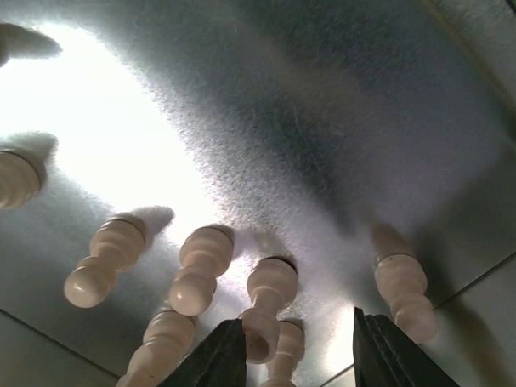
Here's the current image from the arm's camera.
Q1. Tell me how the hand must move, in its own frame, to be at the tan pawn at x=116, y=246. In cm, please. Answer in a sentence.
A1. Expressed in the hand's own frame, the displacement to the tan pawn at x=116, y=246 is 5.7 cm to the left, 1.5 cm up and 2.0 cm forward.

